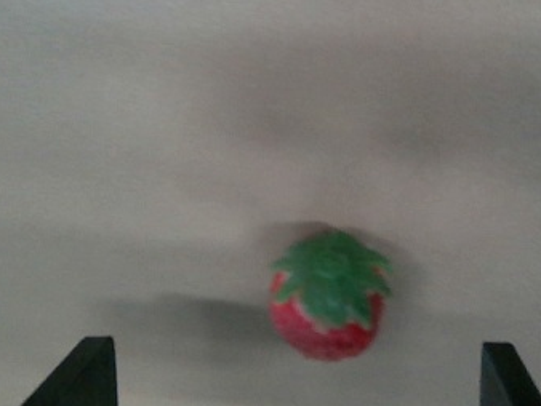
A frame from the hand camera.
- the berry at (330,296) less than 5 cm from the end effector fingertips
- yes
